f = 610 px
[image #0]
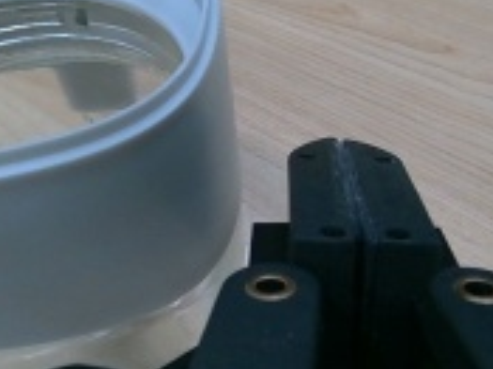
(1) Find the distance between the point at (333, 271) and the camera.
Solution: around 0.080m
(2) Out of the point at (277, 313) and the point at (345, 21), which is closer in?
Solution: the point at (277, 313)
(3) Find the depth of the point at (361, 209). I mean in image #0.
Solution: around 0.088m
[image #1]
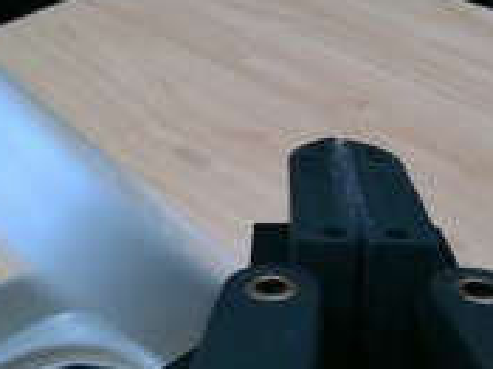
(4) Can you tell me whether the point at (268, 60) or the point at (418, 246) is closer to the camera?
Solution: the point at (418, 246)
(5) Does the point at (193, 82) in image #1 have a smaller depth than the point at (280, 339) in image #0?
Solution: no
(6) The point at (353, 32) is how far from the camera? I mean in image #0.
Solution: around 0.259m
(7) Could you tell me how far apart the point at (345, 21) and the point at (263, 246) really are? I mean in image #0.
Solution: around 0.196m
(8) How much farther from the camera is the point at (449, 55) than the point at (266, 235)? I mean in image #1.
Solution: around 0.326m
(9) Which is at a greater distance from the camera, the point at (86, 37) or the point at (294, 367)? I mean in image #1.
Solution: the point at (86, 37)
